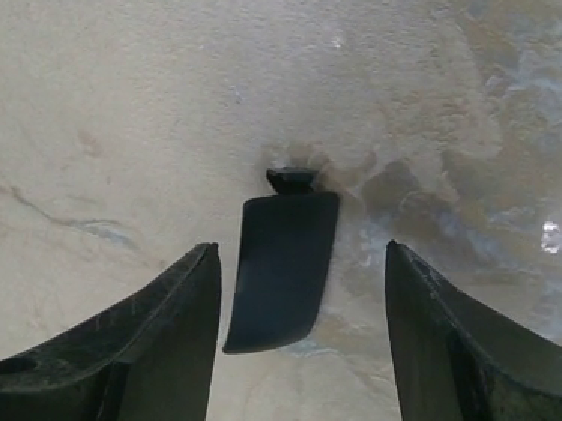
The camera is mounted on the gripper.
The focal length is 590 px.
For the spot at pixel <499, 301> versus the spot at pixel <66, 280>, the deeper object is the spot at pixel <66, 280>.
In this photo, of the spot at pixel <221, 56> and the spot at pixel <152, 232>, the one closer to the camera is the spot at pixel <221, 56>.
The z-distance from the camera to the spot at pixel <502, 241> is 15.1 cm.
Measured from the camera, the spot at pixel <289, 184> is 16.1 cm away.
